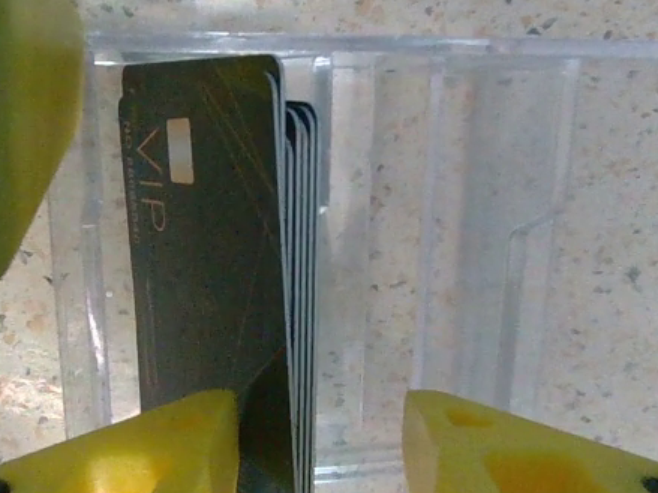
Input: I need to point straight at the box at (555,213). How much left/right, how much up/down, in centimetres? Format: JSON Use signs: + is right and up.
Output: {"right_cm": 5.9, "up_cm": 0.5}
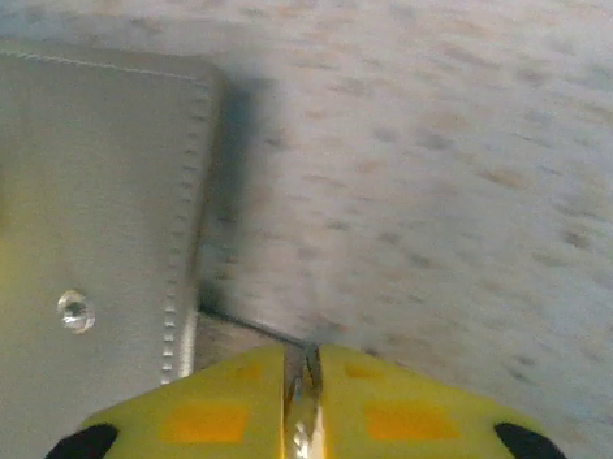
Input: I need to point straight at the grey card holder at (91,138). How much left/right, how much up/down, in centimetres? Format: JSON Positive means right and up.
Output: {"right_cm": -4.1, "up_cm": 3.6}
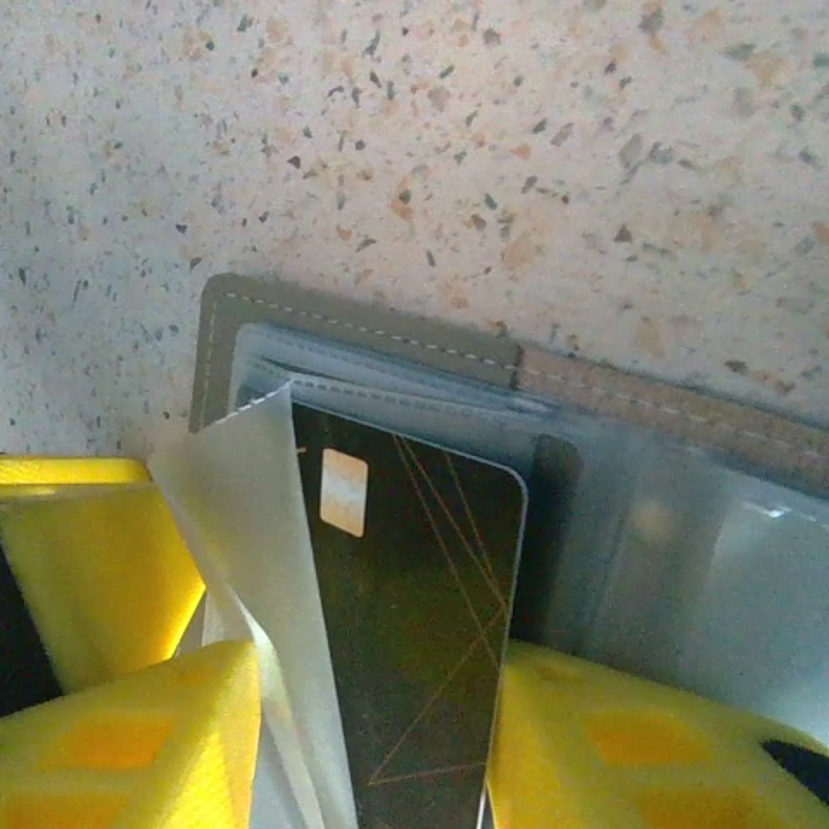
Input: I need to point straight at the black card at (415,522). How much left/right, how much up/down, in centimetres? Format: JSON Use signs: + is right and up.
Output: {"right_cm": 0.6, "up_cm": 2.2}
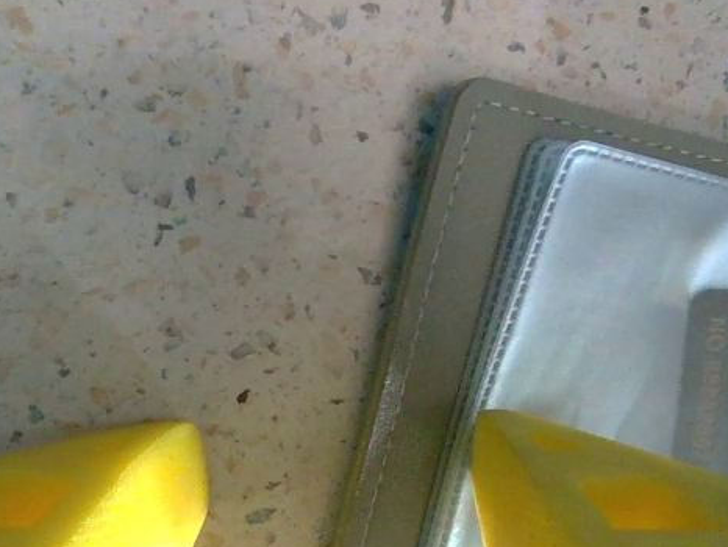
Input: I need to point straight at the grey card holder at (528,161). How much left/right, how much up/down, in centimetres? Format: JSON Count right and up as positive.
Output: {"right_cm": 3.0, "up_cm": 3.8}
